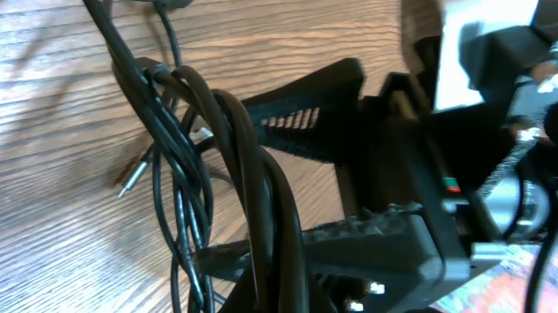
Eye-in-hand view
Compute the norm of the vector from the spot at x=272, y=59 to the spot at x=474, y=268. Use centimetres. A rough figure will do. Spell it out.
twenty-seven centimetres
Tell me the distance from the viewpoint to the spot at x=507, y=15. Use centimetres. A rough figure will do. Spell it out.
eight centimetres
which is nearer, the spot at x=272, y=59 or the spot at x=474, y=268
the spot at x=474, y=268
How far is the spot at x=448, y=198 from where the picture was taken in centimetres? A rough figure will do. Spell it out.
eleven centimetres
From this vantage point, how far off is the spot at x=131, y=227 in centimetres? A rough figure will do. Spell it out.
twenty-three centimetres
